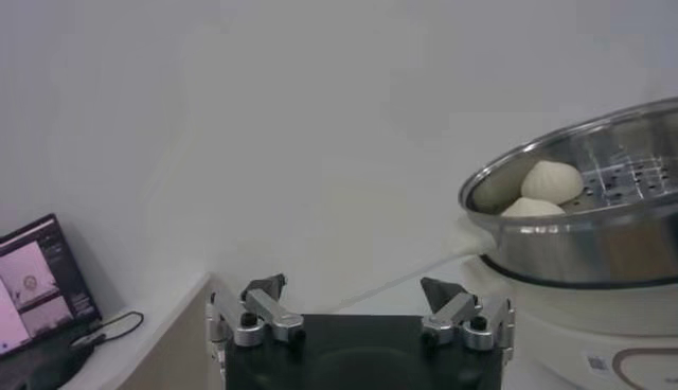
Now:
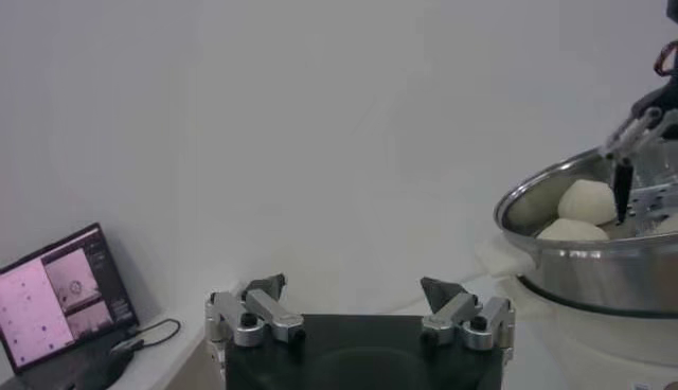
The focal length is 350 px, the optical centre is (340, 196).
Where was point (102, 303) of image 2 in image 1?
[60, 298]
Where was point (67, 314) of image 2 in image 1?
[21, 311]
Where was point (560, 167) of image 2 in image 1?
[524, 149]
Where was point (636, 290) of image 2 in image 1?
[588, 263]
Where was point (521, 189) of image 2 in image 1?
[486, 171]
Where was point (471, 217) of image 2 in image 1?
[440, 202]
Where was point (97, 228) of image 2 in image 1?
[53, 219]
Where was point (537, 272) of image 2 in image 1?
[498, 251]
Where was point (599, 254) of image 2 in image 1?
[556, 229]
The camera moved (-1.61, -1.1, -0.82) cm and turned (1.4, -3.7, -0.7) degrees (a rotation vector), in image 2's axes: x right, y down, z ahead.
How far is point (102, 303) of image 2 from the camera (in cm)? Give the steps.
Same point in image 1: (60, 298)
Lens distortion: small
Without the rotation = (60, 298) rotated by (-1.4, 3.7, 0.7) degrees = (92, 299)
Disparity in x = 92 - 102 = -10 px
Pixels from centre = 92 - 340 = -248 px
Depth = (focal length * move right - pixels from centre * move ahead) / disparity = (350 * (-1.61) - (-248) * (-0.82)) / (-10) = (-563.5 - 203.36) / (-10) = -766.86 / (-10) = 76.7 cm
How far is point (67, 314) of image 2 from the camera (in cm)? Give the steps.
Same point in image 1: (21, 311)
Lens distortion: small
Without the rotation = (21, 311) rotated by (-1.4, 3.7, 0.7) degrees = (57, 310)
Disparity in x = 57 - 67 = -10 px
Pixels from centre = 57 - 340 = -283 px
Depth = (focal length * move right - pixels from centre * move ahead) / disparity = (350 * (-1.61) - (-283) * (-0.82)) / (-10) = (-563.5 - 232.06) / (-10) = -795.56 / (-10) = 79.6 cm
